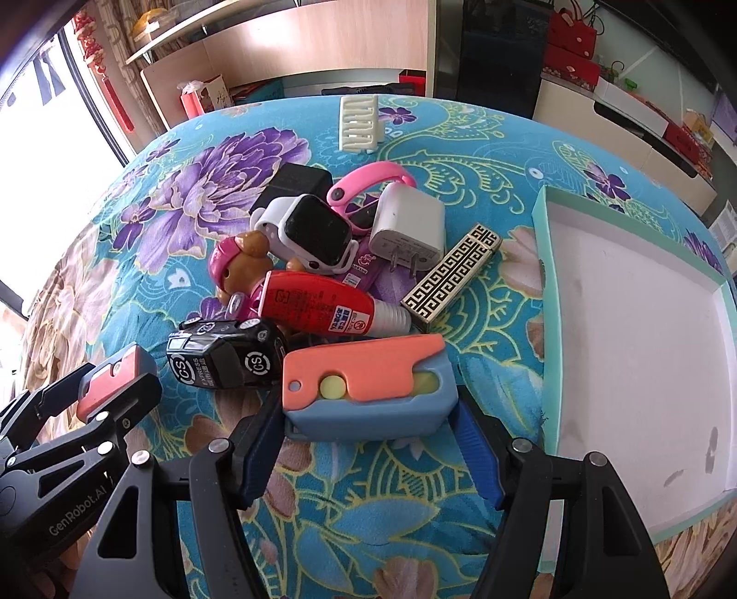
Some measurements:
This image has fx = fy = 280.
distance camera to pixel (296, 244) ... 136mm.
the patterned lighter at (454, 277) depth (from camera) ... 150mm.
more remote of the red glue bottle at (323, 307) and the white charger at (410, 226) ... The white charger.
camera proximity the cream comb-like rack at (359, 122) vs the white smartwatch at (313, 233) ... The white smartwatch.
